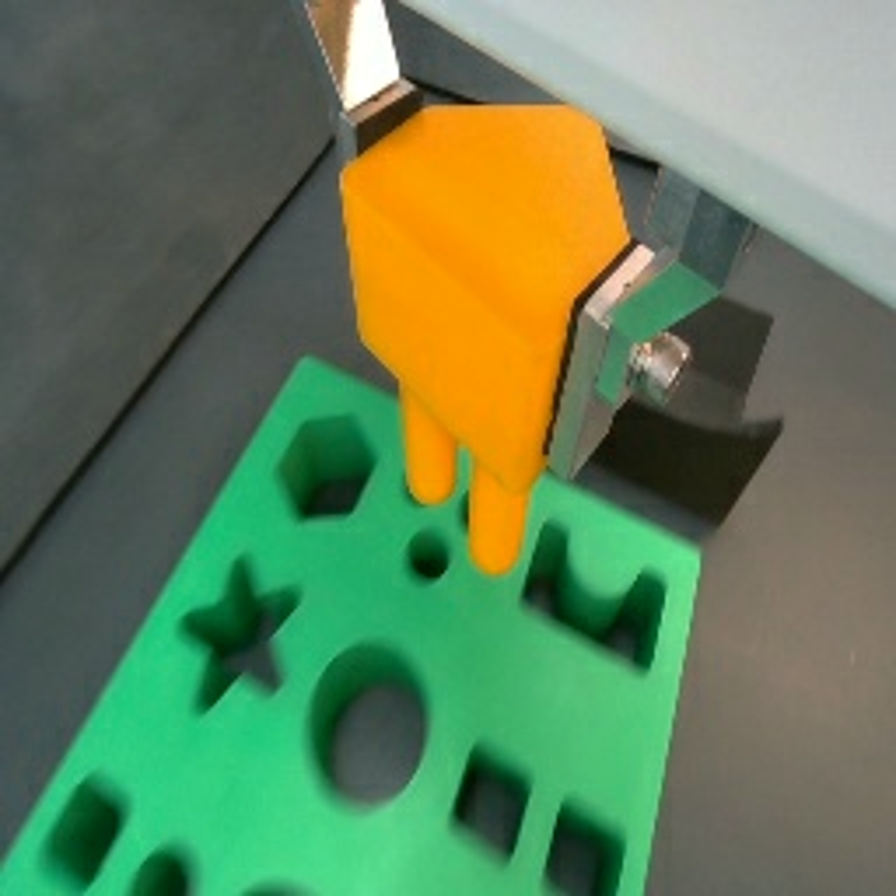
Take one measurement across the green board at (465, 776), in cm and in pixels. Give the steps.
Physical size: about 22.9 cm
Opposite edges: (149, 622), (646, 865)
Apparent size = sqrt((646 - 149)^2 + (865 - 622)^2) = 553 px
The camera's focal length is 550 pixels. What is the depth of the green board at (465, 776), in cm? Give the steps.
Depth = focal length * physical size / apparent size = 550 * 22.9 / 553 = 22.8 cm
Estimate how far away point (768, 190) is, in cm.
6.3
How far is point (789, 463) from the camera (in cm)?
33.9
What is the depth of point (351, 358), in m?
0.385
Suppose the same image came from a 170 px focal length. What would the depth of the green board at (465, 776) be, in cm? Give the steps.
Depth = focal length * physical size / apparent size = 170 * 22.9 / 553 = 7.0 cm
